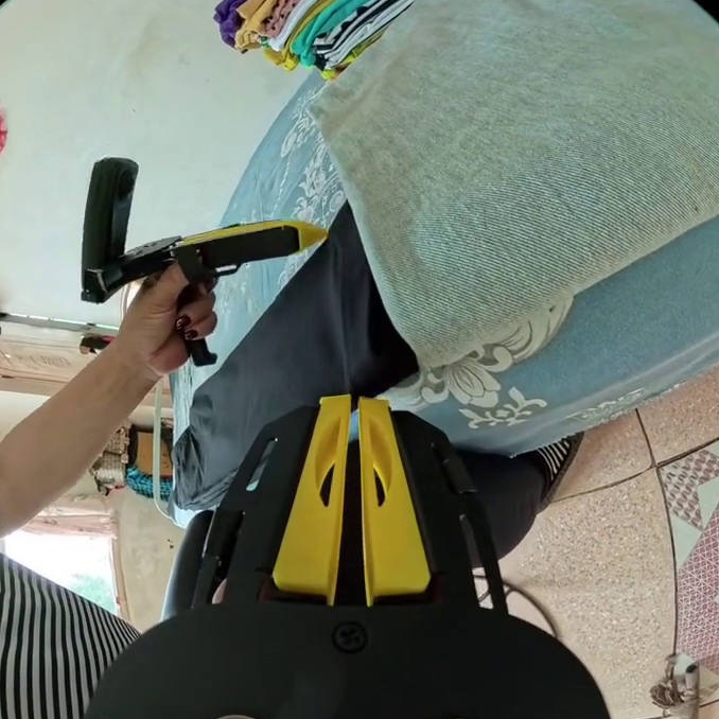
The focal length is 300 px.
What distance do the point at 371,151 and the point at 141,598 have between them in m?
3.97

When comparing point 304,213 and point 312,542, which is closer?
point 312,542

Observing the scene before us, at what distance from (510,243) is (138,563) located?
3.90 metres

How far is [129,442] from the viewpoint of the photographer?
220.5 cm

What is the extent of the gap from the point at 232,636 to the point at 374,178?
21.3 cm

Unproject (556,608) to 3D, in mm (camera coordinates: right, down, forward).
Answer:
(474, 553, 439)

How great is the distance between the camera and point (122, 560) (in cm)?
208.6

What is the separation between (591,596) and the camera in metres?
0.39

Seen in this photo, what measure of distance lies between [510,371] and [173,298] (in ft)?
0.84

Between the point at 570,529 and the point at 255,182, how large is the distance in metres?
1.17

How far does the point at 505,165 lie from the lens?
0.11m

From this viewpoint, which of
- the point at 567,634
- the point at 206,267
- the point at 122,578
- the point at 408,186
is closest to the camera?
the point at 408,186

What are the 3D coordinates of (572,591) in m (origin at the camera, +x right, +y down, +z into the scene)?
(0.492, 0.493, 0.428)

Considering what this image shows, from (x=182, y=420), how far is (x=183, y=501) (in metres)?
0.47

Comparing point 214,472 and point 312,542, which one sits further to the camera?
point 214,472

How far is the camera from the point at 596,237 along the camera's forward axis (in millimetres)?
87

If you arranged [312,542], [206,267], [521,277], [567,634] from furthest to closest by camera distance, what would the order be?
[567,634]
[206,267]
[521,277]
[312,542]

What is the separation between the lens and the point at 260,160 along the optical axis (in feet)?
2.48

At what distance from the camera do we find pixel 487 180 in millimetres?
114

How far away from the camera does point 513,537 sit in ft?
0.90

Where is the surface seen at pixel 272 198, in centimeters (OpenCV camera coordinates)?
(-17.9, -34.1, 57.2)

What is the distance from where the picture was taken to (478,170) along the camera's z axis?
120 mm

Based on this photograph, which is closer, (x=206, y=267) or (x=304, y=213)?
(x=206, y=267)
